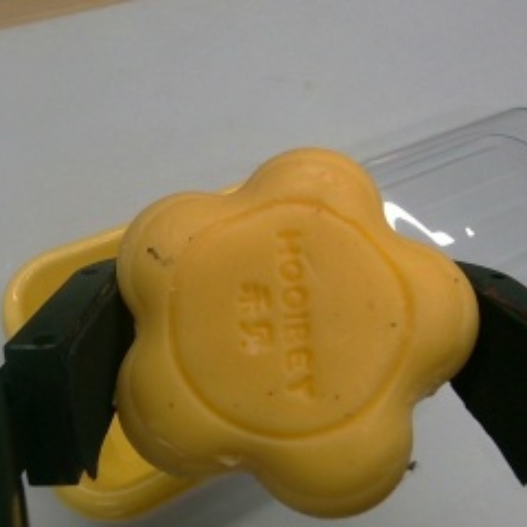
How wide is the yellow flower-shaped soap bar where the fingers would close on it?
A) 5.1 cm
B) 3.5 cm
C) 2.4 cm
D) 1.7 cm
A) 5.1 cm

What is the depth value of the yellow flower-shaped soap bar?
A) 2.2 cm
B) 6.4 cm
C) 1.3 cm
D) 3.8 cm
B) 6.4 cm

